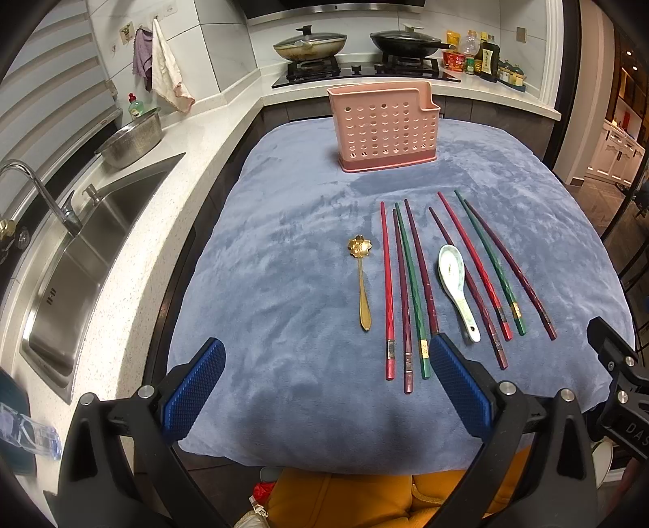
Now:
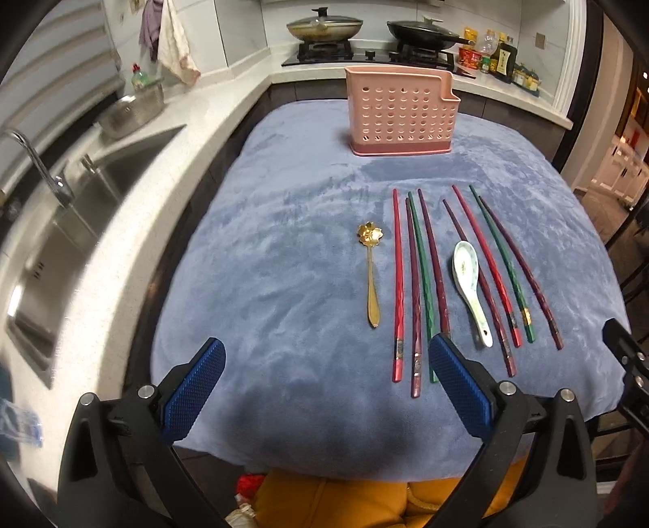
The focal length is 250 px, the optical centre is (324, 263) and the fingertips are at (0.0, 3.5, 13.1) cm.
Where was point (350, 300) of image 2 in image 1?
[343, 308]
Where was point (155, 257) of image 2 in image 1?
[165, 280]
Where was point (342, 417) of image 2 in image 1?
[339, 415]
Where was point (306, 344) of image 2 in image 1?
[305, 350]
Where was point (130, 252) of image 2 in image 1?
[141, 276]
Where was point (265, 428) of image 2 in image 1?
[270, 428]
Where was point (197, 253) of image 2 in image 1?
[203, 274]
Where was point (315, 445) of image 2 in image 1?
[316, 442]
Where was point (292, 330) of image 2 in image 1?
[292, 338]
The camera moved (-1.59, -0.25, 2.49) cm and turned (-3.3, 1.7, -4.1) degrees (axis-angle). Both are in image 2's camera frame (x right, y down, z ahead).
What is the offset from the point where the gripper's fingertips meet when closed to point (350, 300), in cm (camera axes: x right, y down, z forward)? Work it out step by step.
In image 1: (343, 308)
Lens distortion: small
Corrected for the turn = (343, 308) rotated by (3.3, -1.7, 4.1) degrees = (333, 294)
Parallax in x = 333 - 350 = -17 px
Pixels from centre = 333 - 324 = 9 px
Depth = (focal length * move right - pixels from centre * move ahead) / parallax = (250 * (-1.59) - 9 * 2.49) / (-17) = (-397.5 - 22.41) / (-17) = -419.91 / (-17) = 24.7 cm
Right of the camera = (x - centre x) * depth / focal length = (350 - 324) * 24.7 / 250 = 2.6 cm
Down from the camera = (y - centre y) * depth / focal length = (300 - 263) * 24.7 / 250 = 3.7 cm
From the fingertips = (right, down, depth) - fingertips = (2.6, 3.7, 24.7) - (0.0, 3.5, 13.1) = (2.6, 0.2, 11.6) cm
Would closing now pinch that exact spot? no
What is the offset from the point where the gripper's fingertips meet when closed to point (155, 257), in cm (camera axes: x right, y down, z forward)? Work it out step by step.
In image 1: (165, 280)
Lens distortion: too large to triangulate
Depth: about 27.0 cm
Right of the camera: about -22.0 cm
Down from the camera: about -0.8 cm
From the fingertips = (right, down, depth) - fingertips = (-22.0, -0.8, 27.0) - (0.0, 3.5, 13.1) = (-22.0, -4.3, 13.9) cm
Would closing now pinch that exact spot? no
